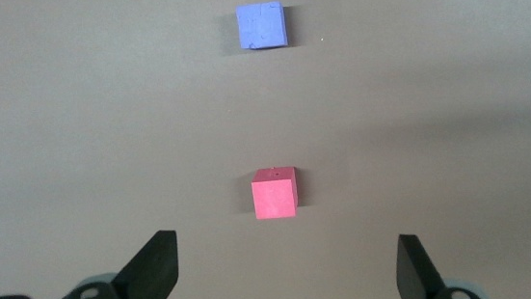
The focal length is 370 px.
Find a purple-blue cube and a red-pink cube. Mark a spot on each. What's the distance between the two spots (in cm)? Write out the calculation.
Purple-blue cube: at (262, 25), depth ≈ 51.3 cm
Red-pink cube: at (275, 193), depth ≈ 55.4 cm
Difference across the image ≈ 23.9 cm
Depth difference = 55.4 - 51.3 = 4.1 cm
Distance = √(difference across the image² + depth difference²) = √(23.9² + 4.1²) = 24.2 cm
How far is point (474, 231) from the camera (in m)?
0.62
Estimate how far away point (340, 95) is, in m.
0.58
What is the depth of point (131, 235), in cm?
63.2
